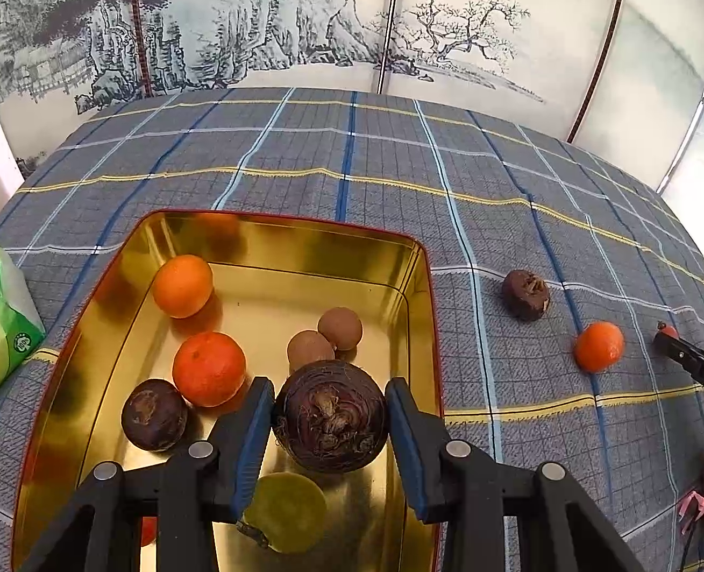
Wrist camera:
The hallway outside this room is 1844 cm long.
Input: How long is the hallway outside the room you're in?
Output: 1844 cm
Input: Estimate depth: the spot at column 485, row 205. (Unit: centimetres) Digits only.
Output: 31.5
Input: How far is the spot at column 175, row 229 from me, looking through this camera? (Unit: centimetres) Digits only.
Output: 18.8
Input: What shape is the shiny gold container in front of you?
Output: It is a rectangle with rounded corners.
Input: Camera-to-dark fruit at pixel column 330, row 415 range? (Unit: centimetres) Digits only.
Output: 9.8
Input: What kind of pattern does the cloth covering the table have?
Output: A plaid of crossing stripes
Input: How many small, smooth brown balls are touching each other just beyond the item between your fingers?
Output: Two
